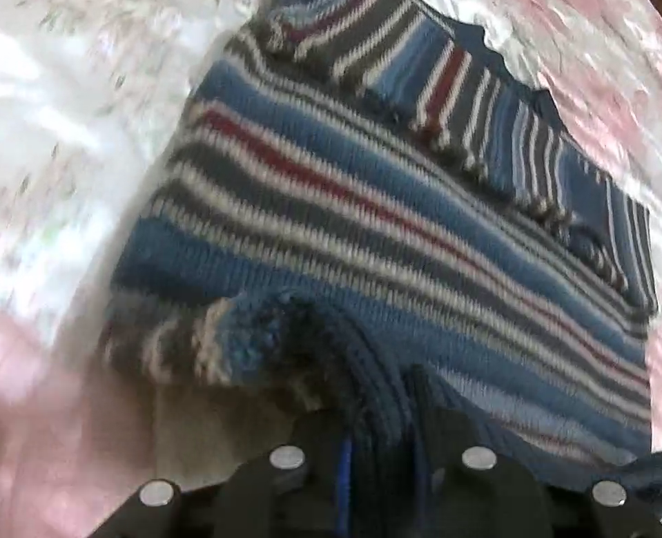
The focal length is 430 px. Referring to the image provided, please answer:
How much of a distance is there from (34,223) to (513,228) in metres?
0.340

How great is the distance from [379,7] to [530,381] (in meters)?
0.331

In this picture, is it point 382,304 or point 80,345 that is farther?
point 382,304

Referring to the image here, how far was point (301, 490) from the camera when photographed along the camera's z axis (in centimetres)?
7.1

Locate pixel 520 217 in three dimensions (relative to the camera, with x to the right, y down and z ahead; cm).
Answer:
(16.9, -4.7, 35.2)

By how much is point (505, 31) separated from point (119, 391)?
52.2 centimetres

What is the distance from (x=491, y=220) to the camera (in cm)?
32.1

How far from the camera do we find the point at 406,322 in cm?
23.0

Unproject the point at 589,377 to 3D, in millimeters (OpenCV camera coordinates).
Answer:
(233, 99, 326)

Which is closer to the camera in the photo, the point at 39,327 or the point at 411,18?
the point at 39,327

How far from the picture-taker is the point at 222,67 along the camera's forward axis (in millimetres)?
214

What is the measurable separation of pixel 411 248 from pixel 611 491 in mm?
200

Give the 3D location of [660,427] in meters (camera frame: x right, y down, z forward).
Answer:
(0.394, 0.195, 0.374)

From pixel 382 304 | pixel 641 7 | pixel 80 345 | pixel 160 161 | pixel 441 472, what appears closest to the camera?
pixel 441 472

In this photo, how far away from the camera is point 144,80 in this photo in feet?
0.627

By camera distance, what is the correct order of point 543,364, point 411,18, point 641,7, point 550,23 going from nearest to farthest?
point 543,364, point 411,18, point 550,23, point 641,7

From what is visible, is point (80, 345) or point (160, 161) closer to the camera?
point (80, 345)

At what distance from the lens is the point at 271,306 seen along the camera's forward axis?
129 millimetres

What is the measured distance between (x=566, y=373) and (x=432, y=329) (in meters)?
0.163

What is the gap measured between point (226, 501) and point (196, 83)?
0.695 ft

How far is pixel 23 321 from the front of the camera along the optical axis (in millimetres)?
133

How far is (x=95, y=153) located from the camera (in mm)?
168

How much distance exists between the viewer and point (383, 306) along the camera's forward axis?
22.4cm
